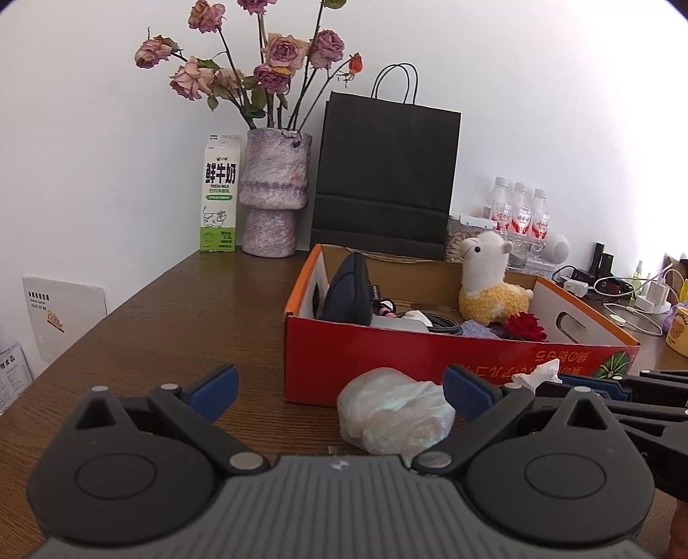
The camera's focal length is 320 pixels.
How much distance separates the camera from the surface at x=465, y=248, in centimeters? Roughly 37.5 cm
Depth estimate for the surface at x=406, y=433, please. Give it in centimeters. Roughly 15.3 cm
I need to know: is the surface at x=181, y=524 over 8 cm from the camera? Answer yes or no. No
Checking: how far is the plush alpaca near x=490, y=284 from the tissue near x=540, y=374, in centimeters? Roughly 20.7 cm
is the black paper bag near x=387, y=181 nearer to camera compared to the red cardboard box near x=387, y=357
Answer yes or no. No
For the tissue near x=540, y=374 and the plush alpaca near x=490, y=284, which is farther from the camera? The plush alpaca
